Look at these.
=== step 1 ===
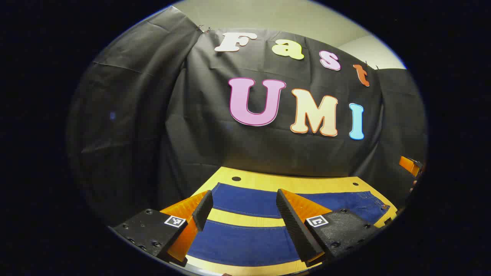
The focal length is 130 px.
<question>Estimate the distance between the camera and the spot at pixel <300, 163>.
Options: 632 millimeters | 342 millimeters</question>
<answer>632 millimeters</answer>
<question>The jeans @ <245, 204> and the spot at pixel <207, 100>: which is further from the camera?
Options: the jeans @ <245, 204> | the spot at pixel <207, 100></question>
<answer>the spot at pixel <207, 100></answer>
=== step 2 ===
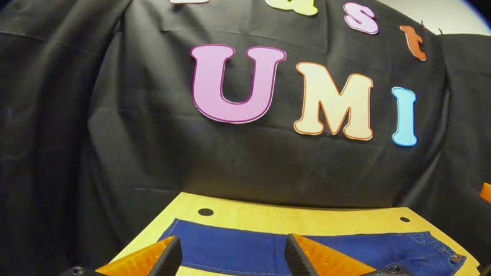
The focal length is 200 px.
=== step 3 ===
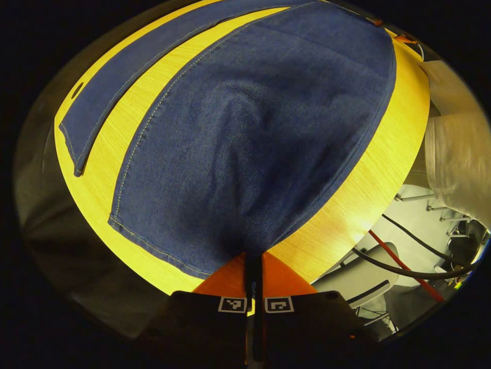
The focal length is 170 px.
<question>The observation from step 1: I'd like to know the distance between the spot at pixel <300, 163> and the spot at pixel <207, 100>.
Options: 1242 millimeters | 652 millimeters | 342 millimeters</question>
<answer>652 millimeters</answer>
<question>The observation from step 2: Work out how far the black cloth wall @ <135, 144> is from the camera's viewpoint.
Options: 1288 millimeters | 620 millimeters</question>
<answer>620 millimeters</answer>
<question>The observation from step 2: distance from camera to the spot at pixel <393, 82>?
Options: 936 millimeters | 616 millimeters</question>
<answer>616 millimeters</answer>
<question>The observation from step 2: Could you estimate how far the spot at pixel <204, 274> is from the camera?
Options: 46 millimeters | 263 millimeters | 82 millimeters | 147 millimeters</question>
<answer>263 millimeters</answer>
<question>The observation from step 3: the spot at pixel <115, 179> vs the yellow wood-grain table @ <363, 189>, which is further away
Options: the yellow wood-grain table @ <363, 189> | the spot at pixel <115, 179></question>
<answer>the spot at pixel <115, 179></answer>
